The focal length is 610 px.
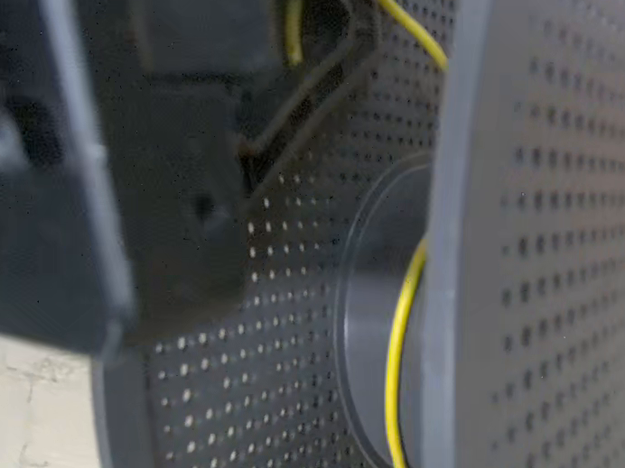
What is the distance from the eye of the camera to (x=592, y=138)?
8.3 cm

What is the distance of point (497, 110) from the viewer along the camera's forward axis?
0.064 meters

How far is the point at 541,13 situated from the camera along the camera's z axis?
2.87 inches

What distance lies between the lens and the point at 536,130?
71 millimetres

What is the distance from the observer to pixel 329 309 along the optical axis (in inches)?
5.59

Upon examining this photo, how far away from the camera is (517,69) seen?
0.068 meters

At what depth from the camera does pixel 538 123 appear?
0.072 m

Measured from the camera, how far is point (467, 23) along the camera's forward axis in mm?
64
